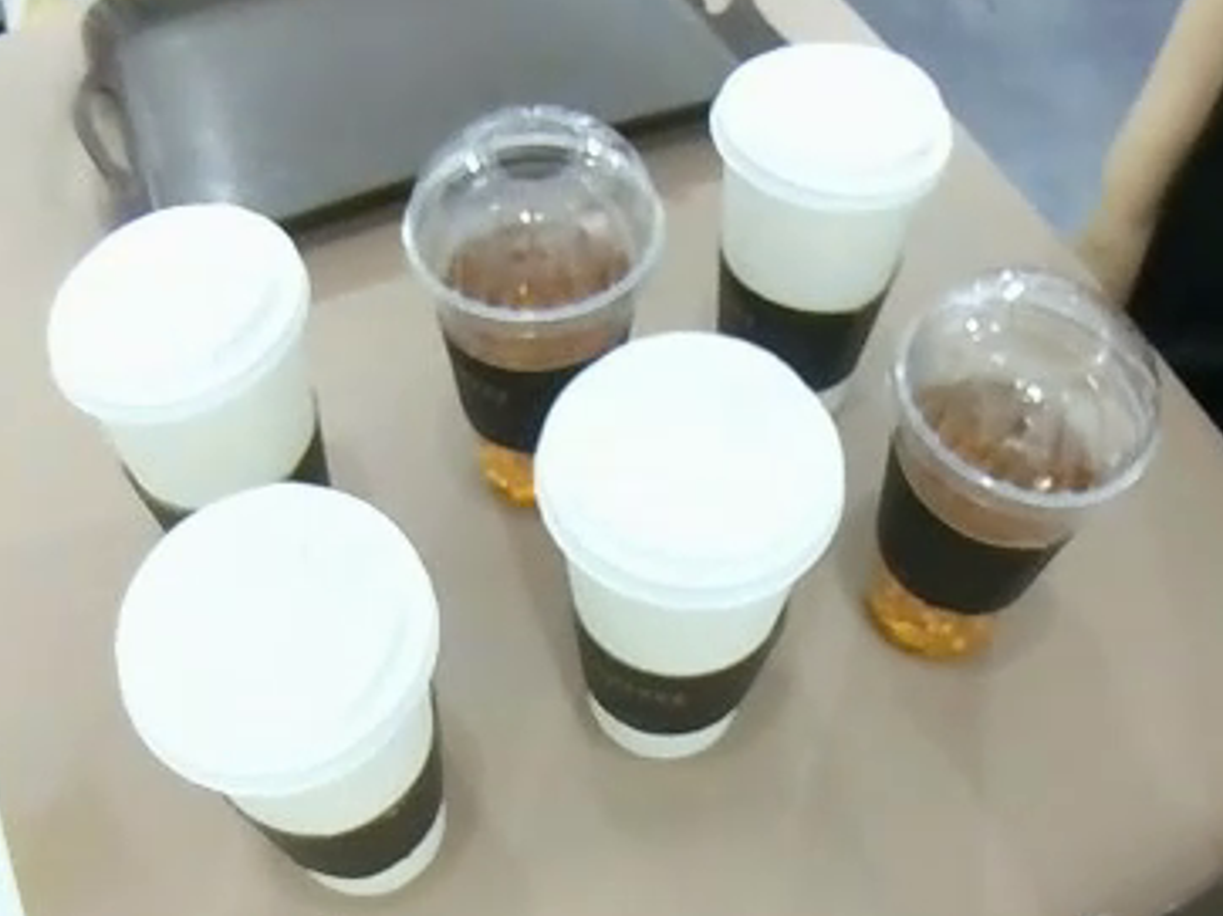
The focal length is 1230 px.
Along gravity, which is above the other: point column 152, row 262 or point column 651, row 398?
Point column 152, row 262
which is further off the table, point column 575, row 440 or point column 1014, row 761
Point column 575, row 440
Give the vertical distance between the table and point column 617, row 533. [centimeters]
Roughly 16.3 centimetres
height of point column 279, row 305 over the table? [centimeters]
Roughly 23.1 centimetres
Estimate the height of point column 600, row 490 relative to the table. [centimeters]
Roughly 16.4 centimetres
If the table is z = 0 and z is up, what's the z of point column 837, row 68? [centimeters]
Roughly 16.7 centimetres
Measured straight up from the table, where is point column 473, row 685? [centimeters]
Roughly 0.0 centimetres
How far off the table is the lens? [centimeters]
Roughly 44.6 centimetres
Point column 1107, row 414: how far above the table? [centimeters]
Roughly 16.8 centimetres
